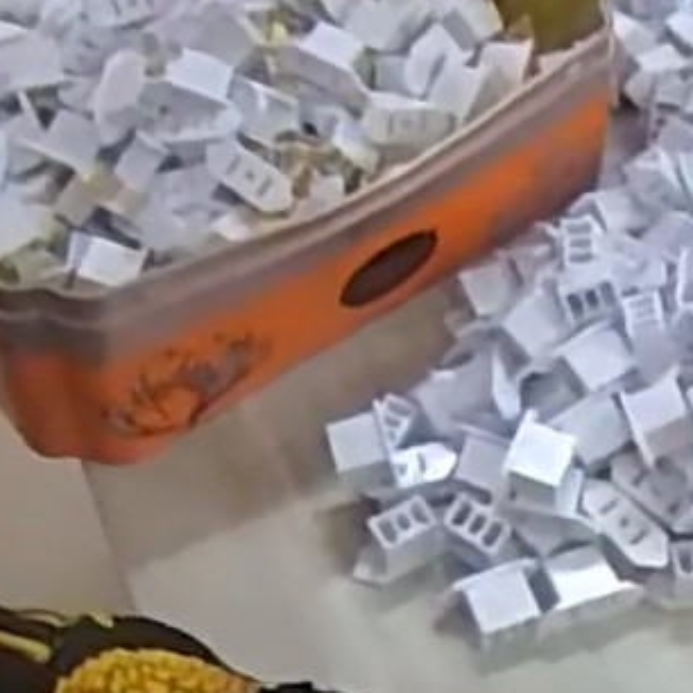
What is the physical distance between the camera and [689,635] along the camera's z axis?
1.426 feet

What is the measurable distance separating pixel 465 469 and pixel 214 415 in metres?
0.092

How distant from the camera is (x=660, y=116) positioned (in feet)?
1.766

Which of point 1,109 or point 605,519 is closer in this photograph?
point 605,519

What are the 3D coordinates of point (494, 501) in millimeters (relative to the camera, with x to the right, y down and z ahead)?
(45, 46, 440)

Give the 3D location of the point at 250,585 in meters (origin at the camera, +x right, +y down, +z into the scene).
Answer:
(-0.029, 0.073, 0.456)

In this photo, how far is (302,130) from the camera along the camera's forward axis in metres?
0.509

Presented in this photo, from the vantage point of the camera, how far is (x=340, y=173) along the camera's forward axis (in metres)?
0.492

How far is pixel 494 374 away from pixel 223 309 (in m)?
0.087

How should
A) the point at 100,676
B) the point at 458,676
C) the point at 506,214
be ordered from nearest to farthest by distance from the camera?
the point at 100,676, the point at 458,676, the point at 506,214

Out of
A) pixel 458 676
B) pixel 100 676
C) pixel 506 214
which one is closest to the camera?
pixel 100 676

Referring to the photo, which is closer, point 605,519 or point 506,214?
point 605,519

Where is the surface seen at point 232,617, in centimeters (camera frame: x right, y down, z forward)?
(-3.4, 8.1, 45.2)

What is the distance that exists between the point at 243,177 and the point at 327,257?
0.044m

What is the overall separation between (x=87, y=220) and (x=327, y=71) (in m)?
0.096

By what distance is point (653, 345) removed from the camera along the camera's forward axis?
17.85 inches

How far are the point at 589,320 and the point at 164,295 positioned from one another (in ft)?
0.435

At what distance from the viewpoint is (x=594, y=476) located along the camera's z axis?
0.446 metres

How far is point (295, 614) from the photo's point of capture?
45.0cm

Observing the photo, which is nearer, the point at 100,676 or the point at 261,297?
the point at 100,676

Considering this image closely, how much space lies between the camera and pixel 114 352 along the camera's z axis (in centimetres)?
43.8

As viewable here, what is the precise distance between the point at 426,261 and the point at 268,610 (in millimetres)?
132

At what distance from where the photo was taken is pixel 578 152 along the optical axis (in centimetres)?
51.9
